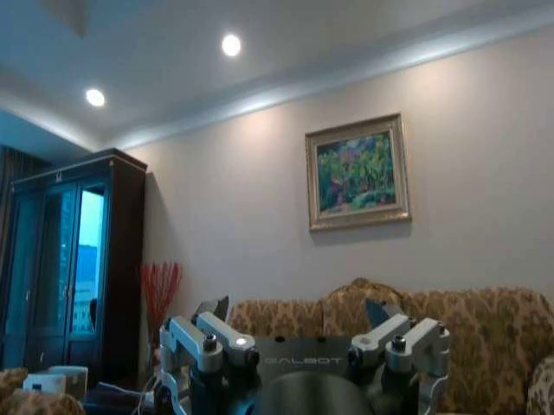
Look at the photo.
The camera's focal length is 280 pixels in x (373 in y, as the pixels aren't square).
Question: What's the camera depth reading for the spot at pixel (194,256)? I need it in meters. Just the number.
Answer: 2.70

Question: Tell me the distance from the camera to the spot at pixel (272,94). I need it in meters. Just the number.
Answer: 2.69

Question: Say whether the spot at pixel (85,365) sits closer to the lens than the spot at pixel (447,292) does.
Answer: No

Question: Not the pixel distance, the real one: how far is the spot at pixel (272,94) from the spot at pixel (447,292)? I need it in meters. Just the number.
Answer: 1.90

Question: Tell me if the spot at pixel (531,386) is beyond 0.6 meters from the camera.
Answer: Yes

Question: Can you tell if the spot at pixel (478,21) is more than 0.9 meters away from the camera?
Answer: Yes

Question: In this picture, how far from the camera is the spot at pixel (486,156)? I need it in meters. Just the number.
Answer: 1.98

